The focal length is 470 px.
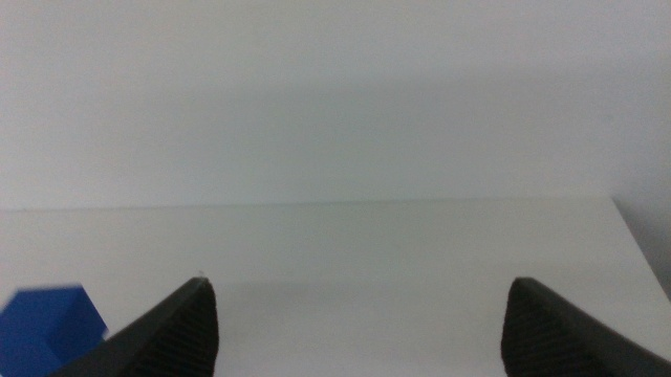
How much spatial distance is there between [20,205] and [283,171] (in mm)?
437

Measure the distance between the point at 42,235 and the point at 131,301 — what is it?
0.236m

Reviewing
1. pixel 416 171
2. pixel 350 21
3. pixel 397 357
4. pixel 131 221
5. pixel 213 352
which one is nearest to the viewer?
pixel 213 352

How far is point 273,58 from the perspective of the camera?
55.1cm

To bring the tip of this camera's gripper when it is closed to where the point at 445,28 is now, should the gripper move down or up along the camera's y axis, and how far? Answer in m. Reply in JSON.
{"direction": "up", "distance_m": 0.205}

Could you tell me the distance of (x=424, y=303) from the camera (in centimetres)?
48.4

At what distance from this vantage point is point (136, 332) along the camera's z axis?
8.9cm

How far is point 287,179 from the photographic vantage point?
646 millimetres

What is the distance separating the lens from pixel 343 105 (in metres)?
0.572

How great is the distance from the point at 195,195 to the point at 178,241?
0.084 meters

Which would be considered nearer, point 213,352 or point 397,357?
point 213,352

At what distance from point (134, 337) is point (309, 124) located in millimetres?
518

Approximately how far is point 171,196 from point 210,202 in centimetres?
5.8

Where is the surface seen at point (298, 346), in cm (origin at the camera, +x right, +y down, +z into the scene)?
(-2.9, 15.0, 45.9)

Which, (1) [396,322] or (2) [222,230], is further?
(2) [222,230]

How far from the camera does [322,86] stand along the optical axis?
563mm

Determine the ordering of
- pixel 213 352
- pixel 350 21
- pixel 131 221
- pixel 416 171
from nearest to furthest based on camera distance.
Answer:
pixel 213 352 < pixel 350 21 < pixel 416 171 < pixel 131 221

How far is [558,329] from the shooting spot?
9.3cm

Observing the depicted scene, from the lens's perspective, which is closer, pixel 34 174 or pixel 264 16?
pixel 264 16

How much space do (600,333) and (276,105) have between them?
52.6 cm

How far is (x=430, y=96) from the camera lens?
0.551 m

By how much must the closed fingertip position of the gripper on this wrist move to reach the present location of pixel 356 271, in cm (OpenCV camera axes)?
(2.5, 6.0, 41.7)

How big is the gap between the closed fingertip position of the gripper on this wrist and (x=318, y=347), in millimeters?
357

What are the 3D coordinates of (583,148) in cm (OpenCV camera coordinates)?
(30.0, -5.0, 56.1)

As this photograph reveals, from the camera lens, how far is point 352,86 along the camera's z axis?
0.557 metres

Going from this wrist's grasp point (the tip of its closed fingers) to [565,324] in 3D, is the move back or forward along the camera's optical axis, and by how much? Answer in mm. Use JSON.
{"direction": "back", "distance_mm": 27}

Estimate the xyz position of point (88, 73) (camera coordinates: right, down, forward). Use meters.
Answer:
(-0.300, -0.147, 0.596)
